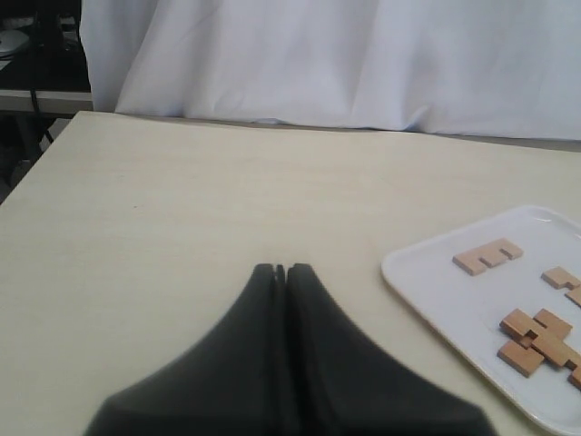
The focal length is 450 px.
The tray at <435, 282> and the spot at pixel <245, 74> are 39.0 cm apart.
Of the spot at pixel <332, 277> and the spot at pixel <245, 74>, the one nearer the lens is the spot at pixel <332, 277>.
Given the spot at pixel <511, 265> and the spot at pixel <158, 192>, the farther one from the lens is the spot at pixel <158, 192>.
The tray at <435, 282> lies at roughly 40.2 cm from the camera.
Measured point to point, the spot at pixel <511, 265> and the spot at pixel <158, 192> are 37.4 cm apart.
